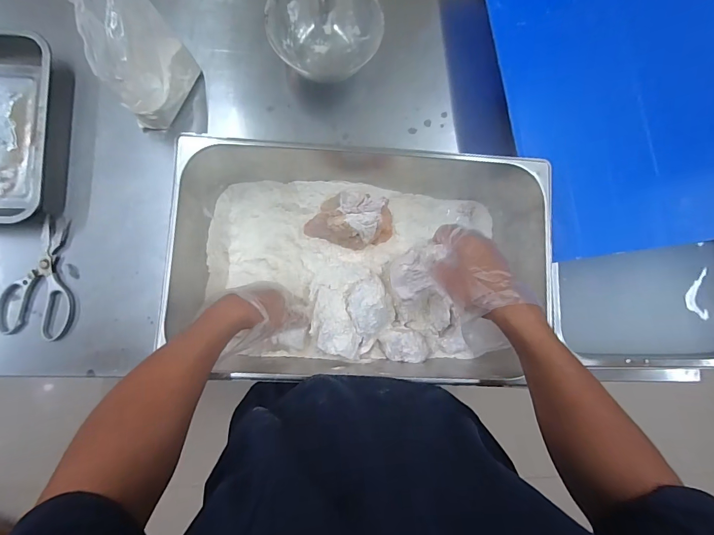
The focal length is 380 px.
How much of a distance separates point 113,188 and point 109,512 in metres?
0.512

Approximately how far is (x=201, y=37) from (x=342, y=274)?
1.642 feet

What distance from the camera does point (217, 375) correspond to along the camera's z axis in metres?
0.472

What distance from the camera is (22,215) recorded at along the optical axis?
22.63 inches

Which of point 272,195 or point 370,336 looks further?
point 272,195

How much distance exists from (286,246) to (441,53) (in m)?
0.458

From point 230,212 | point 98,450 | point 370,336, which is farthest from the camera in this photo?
point 230,212

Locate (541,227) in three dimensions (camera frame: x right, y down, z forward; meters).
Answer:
(0.266, -0.057, 0.542)

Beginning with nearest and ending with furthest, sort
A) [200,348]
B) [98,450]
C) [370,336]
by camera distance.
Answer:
[98,450] → [200,348] → [370,336]

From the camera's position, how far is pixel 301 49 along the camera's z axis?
67.0 centimetres

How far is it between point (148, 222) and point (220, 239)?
0.137 metres

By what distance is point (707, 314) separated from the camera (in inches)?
23.82

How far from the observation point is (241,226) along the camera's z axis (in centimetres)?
63.4

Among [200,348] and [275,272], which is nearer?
[200,348]

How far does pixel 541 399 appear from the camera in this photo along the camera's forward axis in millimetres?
413

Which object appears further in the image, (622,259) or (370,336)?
(622,259)

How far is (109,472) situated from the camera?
31.8cm

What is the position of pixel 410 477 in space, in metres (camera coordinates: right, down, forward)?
(0.038, 0.151, 0.269)

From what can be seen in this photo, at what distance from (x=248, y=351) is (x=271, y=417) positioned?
181mm

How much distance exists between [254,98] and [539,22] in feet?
1.605

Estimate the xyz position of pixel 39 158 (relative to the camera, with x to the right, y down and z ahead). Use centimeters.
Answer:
(-50.7, -17.3, 59.9)

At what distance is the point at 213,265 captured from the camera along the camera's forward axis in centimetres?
61.2

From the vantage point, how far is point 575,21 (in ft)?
1.965
